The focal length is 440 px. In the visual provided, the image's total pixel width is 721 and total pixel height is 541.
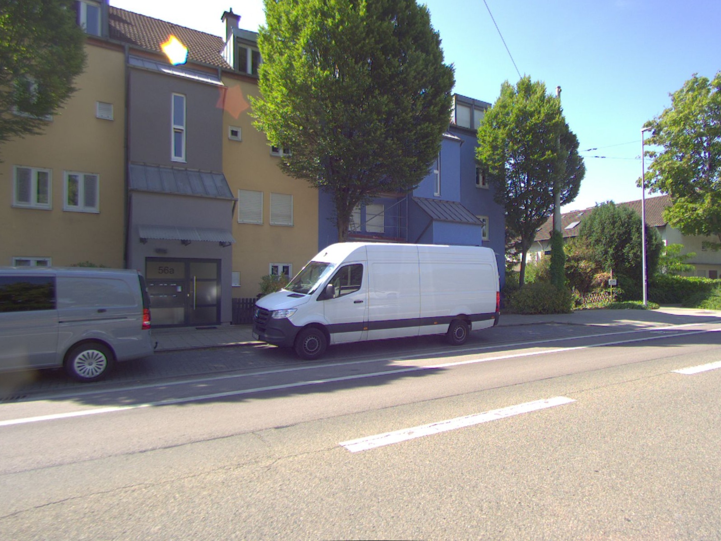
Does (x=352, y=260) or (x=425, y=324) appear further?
(x=425, y=324)

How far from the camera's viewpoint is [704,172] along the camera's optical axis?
94.9 ft

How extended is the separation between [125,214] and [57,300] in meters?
8.56

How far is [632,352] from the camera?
860 centimetres

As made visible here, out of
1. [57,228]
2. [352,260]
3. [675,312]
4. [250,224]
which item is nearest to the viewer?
[352,260]

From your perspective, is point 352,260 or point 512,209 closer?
point 352,260

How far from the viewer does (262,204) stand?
58.5ft

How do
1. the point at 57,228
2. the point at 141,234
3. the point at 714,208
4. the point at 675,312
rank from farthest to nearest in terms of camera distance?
the point at 714,208, the point at 675,312, the point at 57,228, the point at 141,234

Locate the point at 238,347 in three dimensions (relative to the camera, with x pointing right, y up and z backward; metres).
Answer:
(-2.87, -1.75, -10.57)

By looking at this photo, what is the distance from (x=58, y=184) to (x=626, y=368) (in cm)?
1634

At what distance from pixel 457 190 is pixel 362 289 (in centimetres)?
1260

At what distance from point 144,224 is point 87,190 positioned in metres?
3.36

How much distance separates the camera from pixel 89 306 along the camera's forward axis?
25.9ft

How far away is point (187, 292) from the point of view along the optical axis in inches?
551

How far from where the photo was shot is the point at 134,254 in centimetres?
1366

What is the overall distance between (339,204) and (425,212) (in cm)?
462

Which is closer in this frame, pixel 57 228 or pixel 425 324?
pixel 425 324

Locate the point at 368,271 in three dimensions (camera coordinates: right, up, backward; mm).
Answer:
(197, -22, -10655)

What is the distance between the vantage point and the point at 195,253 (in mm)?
14123

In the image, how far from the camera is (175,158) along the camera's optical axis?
1523 cm

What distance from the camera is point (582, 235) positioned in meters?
30.0

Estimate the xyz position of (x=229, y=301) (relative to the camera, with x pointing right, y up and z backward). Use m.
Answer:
(-4.24, -0.96, -14.59)

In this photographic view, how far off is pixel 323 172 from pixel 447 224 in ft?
21.4
